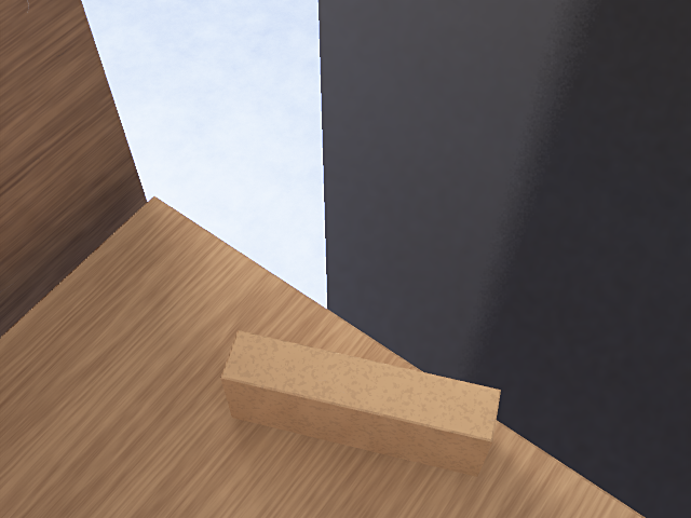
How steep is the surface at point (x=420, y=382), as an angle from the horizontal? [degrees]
0°

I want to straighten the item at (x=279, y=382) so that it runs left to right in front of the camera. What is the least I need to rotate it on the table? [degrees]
14°

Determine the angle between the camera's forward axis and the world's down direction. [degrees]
33°

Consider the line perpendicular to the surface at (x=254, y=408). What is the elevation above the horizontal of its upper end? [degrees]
0°

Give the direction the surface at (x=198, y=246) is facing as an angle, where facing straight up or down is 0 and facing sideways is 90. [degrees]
0°

